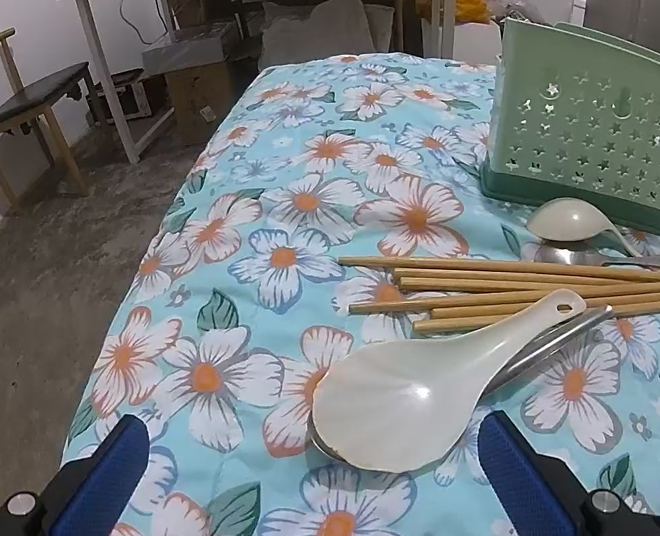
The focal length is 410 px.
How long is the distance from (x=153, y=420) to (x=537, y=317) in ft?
0.680

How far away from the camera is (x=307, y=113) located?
0.400 m

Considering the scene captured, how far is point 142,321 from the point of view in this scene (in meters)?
0.232

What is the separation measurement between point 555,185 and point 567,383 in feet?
0.549

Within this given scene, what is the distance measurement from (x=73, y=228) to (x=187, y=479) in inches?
50.40

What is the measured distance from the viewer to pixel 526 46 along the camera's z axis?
0.219 m

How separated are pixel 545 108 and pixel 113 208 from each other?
4.221ft

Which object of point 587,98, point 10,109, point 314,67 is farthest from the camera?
point 10,109

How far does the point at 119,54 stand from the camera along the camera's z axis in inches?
65.58

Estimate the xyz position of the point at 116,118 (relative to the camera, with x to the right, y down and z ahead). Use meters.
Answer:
(-0.758, -0.555, 1.274)

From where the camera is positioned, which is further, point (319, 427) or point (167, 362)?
point (167, 362)

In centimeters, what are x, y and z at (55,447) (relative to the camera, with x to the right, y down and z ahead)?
(-56.0, 35.5, 64.3)

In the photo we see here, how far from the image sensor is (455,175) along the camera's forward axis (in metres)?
0.315

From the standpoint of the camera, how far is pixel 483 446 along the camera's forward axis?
10.4 centimetres

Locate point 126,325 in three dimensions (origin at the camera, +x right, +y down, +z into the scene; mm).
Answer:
(-127, 34, 235)

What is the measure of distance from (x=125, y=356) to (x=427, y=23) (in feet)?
6.238

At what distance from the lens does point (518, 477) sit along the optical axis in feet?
0.265

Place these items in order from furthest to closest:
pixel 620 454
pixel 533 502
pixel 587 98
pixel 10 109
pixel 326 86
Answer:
pixel 10 109 > pixel 326 86 > pixel 587 98 > pixel 620 454 > pixel 533 502

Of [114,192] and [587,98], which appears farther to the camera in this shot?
[114,192]

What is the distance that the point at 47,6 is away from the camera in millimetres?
1225

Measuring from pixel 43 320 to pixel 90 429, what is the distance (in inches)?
37.03

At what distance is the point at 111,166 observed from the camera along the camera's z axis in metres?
1.417

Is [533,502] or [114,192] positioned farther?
[114,192]
